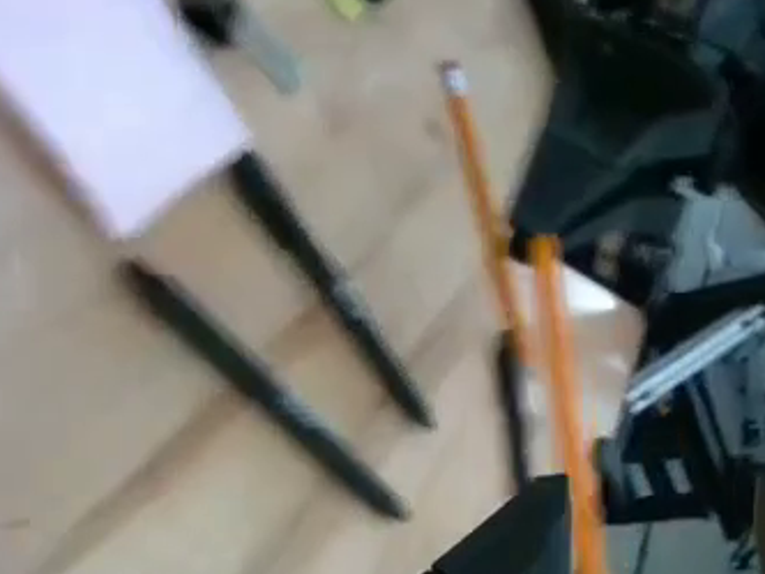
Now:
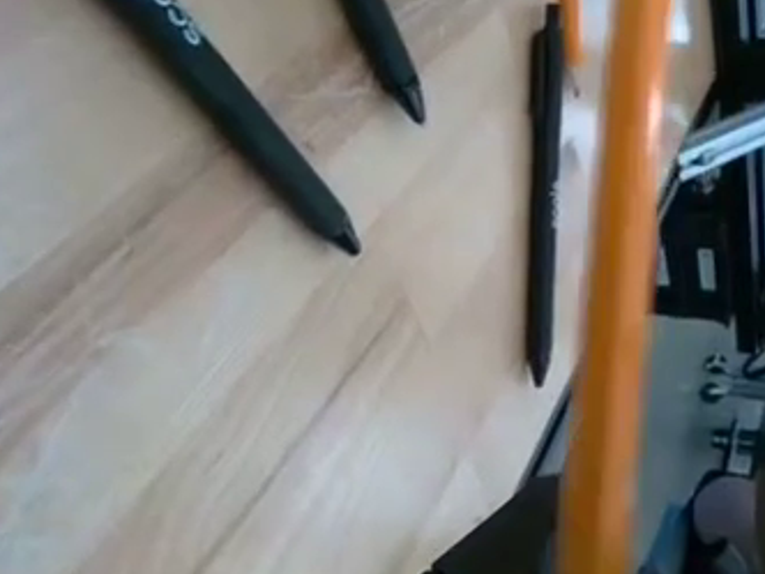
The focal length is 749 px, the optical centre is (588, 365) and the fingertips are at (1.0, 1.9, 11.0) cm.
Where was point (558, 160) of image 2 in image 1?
[530, 427]
